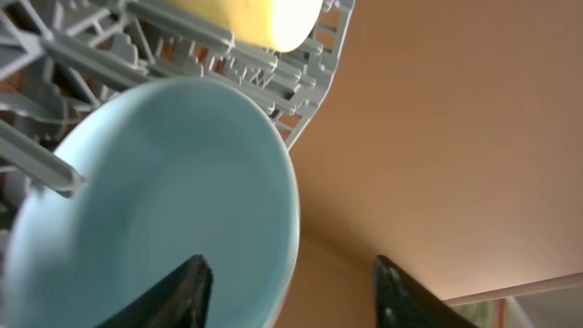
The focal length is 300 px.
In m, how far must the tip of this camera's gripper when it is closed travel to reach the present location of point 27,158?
0.116

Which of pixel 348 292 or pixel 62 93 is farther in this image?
pixel 348 292

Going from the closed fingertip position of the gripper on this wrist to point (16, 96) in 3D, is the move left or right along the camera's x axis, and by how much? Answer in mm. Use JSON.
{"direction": "left", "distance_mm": 147}

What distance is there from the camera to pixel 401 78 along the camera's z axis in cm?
53.4

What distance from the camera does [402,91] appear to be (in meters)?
0.552

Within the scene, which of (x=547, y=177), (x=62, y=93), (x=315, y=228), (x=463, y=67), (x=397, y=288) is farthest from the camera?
(x=315, y=228)

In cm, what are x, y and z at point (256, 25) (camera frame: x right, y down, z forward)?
(-2.0, -7.6, 16.0)

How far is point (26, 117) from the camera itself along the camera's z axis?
0.550 feet

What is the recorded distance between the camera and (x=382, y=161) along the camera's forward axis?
0.709 metres

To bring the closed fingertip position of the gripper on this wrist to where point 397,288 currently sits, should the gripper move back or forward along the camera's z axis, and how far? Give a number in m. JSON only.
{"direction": "back", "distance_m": 0.024}

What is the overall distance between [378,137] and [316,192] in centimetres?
35.8

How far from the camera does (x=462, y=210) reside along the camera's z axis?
691mm

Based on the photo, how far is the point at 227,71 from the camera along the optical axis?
0.340 metres

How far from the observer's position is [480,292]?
90.9 centimetres

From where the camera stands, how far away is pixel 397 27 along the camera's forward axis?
1.561ft

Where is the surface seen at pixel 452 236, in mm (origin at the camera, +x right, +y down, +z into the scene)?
(423, 189, 778)

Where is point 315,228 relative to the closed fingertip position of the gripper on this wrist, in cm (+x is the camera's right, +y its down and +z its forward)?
(9.1, 21.1, 105.6)

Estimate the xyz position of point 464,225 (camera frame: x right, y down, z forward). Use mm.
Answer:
(423, 149, 724)

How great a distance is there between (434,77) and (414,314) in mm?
522

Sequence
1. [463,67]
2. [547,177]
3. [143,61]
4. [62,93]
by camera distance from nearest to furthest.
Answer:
[62,93] → [143,61] → [463,67] → [547,177]

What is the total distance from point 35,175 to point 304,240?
1.196 m

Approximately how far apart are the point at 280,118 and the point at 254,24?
25.9 cm

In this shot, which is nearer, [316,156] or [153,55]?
[153,55]

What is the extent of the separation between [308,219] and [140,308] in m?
1.084

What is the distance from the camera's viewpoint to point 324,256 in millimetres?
1237

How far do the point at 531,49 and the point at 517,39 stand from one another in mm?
24

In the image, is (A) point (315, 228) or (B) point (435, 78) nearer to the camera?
(B) point (435, 78)
